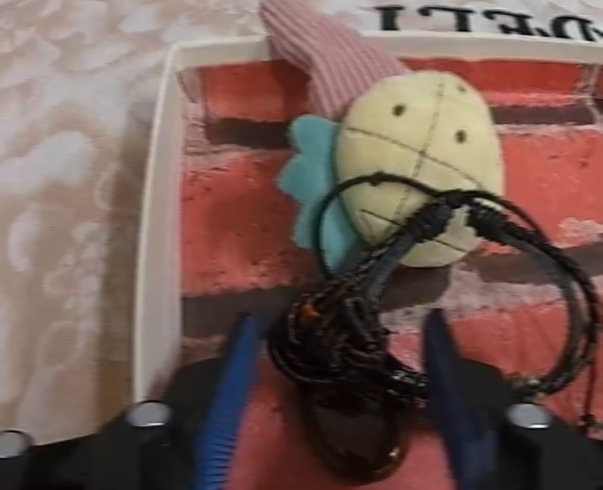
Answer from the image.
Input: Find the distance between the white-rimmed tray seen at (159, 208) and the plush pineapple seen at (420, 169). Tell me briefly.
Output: Straight line: 79 millimetres.
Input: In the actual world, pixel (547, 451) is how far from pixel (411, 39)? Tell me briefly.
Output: Somewhere around 174 millimetres.
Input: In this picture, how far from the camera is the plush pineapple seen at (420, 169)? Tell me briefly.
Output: Approximately 133 millimetres.
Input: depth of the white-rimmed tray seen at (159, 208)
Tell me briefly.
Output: Maybe 144 millimetres.
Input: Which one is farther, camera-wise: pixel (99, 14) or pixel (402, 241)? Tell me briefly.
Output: Pixel (99, 14) sits farther back.
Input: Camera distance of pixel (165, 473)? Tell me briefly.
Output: Its depth is about 74 millimetres.
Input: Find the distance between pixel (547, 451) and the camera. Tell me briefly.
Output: 67 millimetres from the camera.
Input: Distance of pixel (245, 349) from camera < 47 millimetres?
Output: nope
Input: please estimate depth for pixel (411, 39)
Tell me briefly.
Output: 191 millimetres or so.
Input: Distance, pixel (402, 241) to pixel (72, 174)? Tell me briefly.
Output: Just about 135 millimetres.
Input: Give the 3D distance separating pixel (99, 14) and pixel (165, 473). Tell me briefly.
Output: About 284 millimetres, straight-line.
